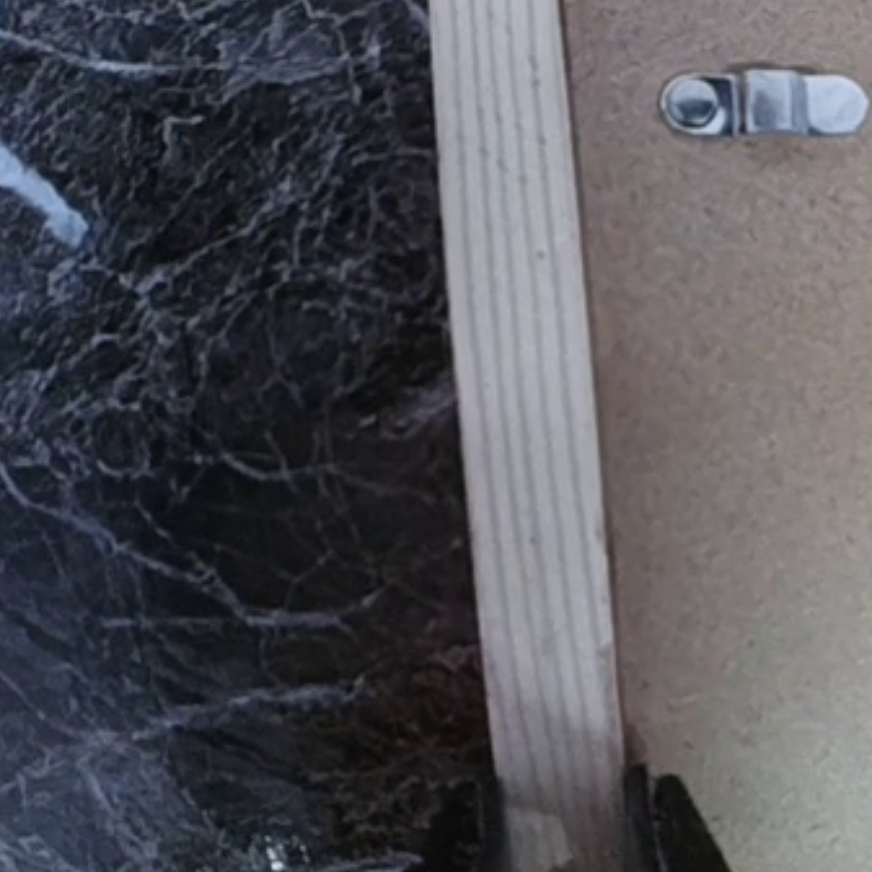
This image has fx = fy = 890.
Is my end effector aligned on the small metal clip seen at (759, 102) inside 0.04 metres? no
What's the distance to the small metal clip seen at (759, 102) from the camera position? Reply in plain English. The camera is 0.102 metres from the small metal clip seen at (759, 102).
